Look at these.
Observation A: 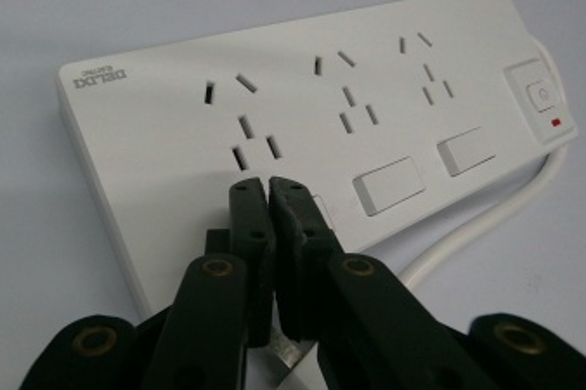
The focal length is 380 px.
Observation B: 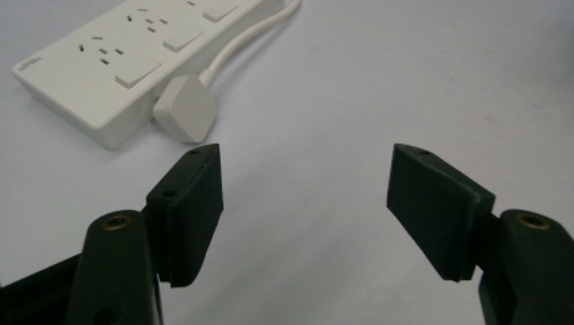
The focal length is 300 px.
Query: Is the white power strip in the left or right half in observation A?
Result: right
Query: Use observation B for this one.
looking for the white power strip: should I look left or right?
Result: left
